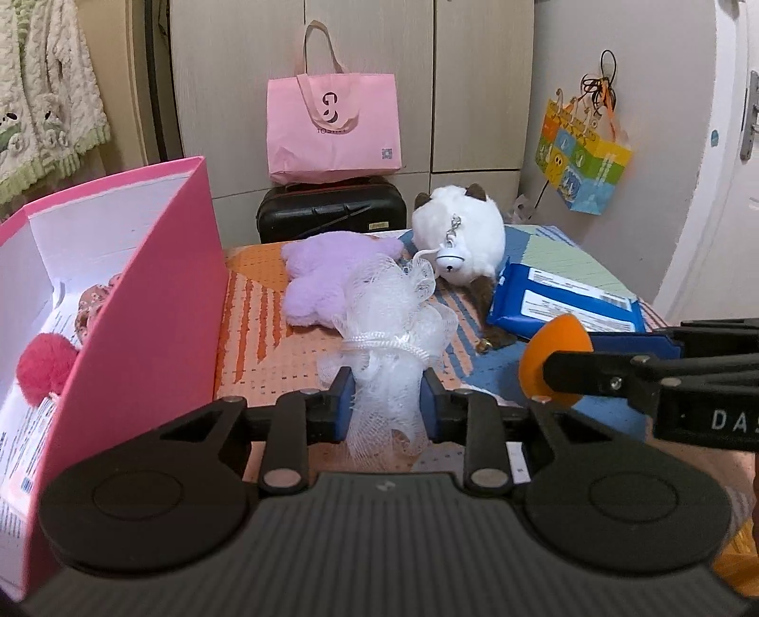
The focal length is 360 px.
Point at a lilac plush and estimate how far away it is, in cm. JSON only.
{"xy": [320, 262], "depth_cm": 25.4}
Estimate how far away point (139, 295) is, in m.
0.109
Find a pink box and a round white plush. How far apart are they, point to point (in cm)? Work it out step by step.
Pink box: at (172, 264), depth: about 15.0 cm
Round white plush: at (480, 230), depth: about 25.3 cm
Offset across the image: about 17.7 cm
Depth offset = 25.3 - 15.0 = 10.3 cm
Distance = sqrt(offset across the image^2 + depth offset^2) = sqrt(17.7^2 + 10.3^2) = 20.5 cm
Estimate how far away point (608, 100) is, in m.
0.619
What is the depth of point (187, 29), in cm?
59.3
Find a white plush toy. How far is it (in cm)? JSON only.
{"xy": [457, 223], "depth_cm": 25.0}
